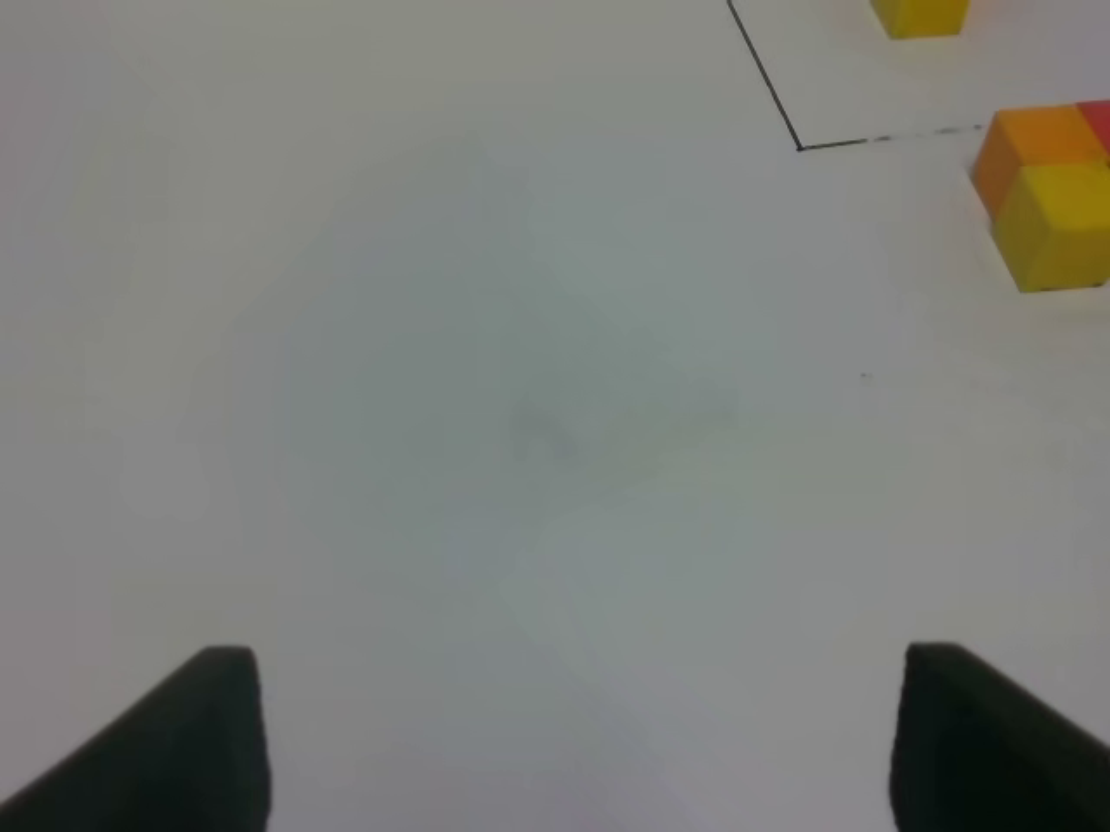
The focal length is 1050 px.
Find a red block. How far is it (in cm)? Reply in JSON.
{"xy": [1096, 111], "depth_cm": 48.5}
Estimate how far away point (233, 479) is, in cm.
42.3
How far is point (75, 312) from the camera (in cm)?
47.7
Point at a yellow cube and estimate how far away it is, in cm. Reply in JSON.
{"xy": [1053, 217], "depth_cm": 45.0}
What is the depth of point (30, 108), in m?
0.564
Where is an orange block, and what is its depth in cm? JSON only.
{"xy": [1038, 134], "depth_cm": 47.9}
